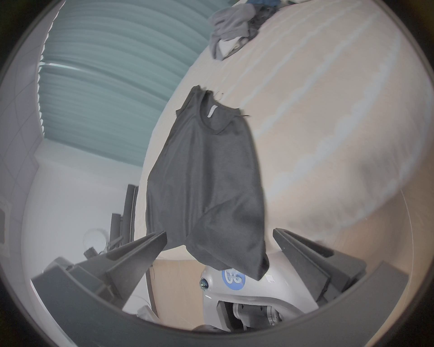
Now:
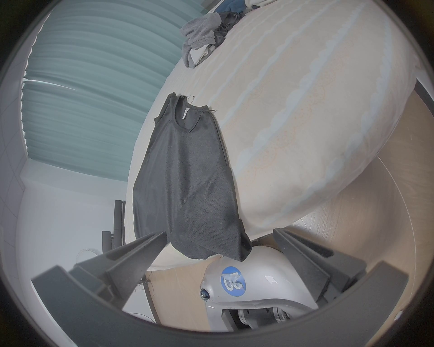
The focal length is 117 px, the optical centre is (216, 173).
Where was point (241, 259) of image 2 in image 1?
[259, 278]
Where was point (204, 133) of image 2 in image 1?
[234, 140]
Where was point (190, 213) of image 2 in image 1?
[212, 226]
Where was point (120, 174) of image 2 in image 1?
[136, 160]
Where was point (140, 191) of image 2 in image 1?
[155, 183]
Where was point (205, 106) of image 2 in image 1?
[238, 109]
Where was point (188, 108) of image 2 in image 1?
[215, 106]
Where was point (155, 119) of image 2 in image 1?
[177, 111]
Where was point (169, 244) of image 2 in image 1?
[183, 247]
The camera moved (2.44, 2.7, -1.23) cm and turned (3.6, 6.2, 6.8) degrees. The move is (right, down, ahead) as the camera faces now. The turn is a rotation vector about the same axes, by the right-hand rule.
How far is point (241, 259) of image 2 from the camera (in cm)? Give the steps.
Same point in image 1: (259, 278)
Lens distortion: too large to triangulate
Depth: about 11.6 cm
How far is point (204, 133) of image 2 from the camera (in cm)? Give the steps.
Same point in image 1: (234, 140)
Lens distortion: small
Without the rotation = (234, 140) rotated by (-3.6, -6.2, -6.8) degrees = (218, 147)
Disparity in x = 218 - 204 = 14 px
Pixels from centre = 218 - 216 = 2 px
Depth = (focal length * move right - pixels from centre * move ahead) / disparity = (117 * 2.44 - 2 * (-1.23)) / 14 = (285.48 - (-2.46)) / 14 = 287.94 / 14 = 20.6 cm
